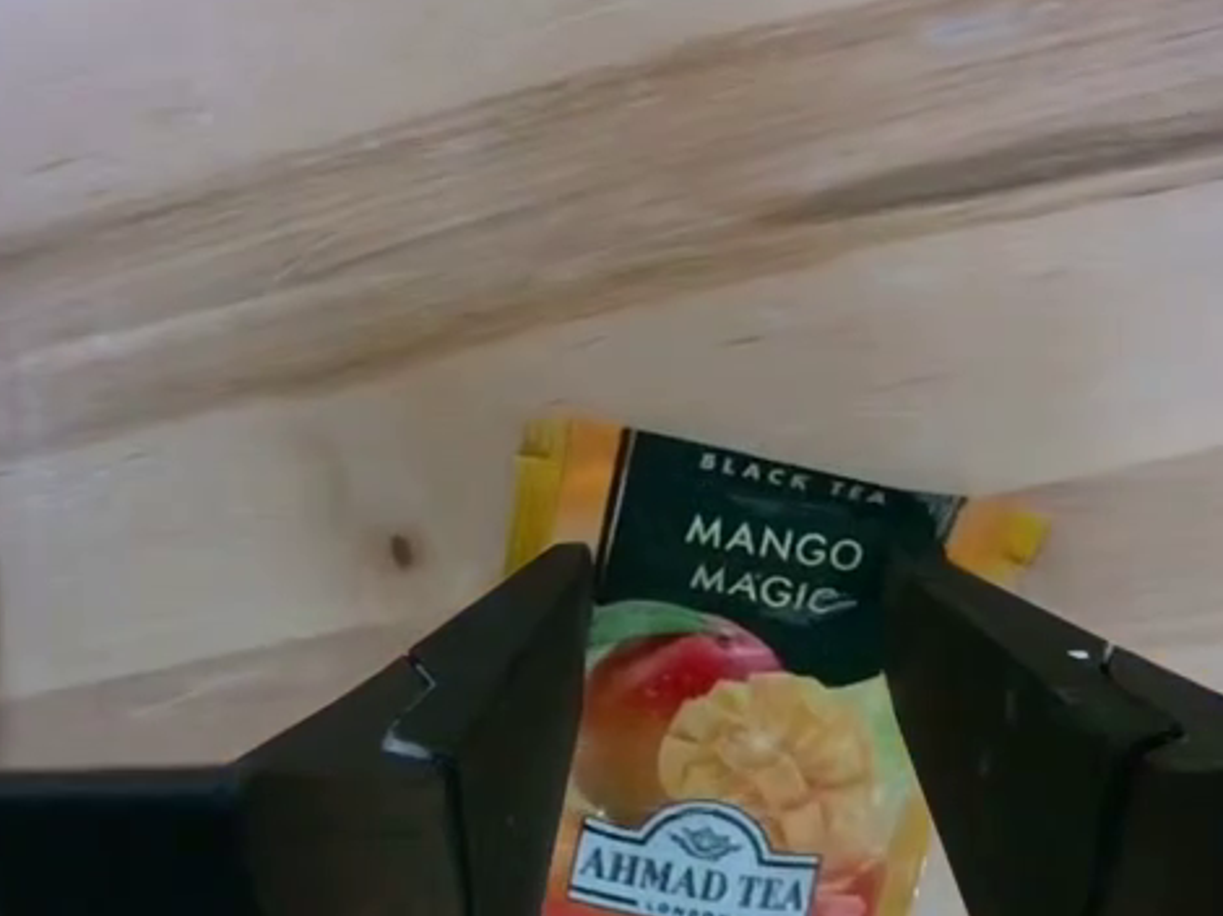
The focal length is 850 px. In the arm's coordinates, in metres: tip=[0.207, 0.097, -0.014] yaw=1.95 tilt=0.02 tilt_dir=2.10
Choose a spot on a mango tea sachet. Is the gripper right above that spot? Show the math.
Mango tea sachet: at (755, 568)
Spot straight below the gripper: (748, 586)
Offset right in the picture ≈ 0.000 m
Offset up in the picture ≈ 0.005 m
Picture right, in the arm's axes = (cos(yaw), sin(yaw)) = (cos(1.95), sin(1.95)) = (-0.370, 0.929)
Picture up, in the arm's axes = (-sin(yaw), cos(yaw)) = (-0.929, -0.370)
Move = offset right × picture right + offset up × picture up = 0.000 × (-0.370, 0.929) + 0.005 × (-0.929, -0.370) = (-0.005, -0.002) m
Target = tip + move = (0.207, 0.097) + (-0.005, -0.002) = (0.202, 0.095) m
Length of the move = √((-0.005)² + (-0.002)²) = 0.005 m
Lined up (within 0.02 m)? 0.005 < 0.02, so yes
